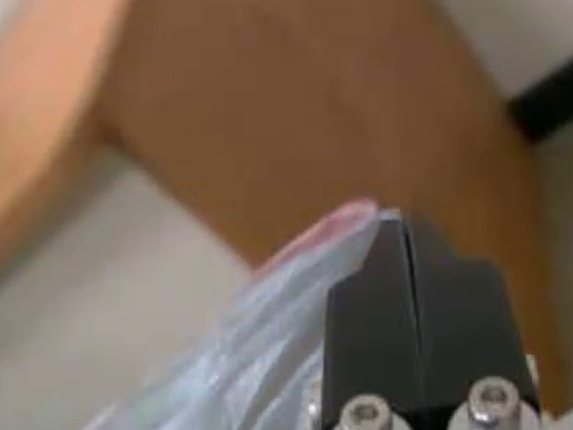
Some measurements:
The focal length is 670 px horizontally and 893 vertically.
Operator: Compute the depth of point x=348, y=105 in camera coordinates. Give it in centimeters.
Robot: Around 44.3 centimeters.
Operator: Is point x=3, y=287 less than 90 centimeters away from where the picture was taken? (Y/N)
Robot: Y.
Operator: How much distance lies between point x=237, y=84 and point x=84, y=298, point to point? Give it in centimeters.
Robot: I get 12.6 centimeters.
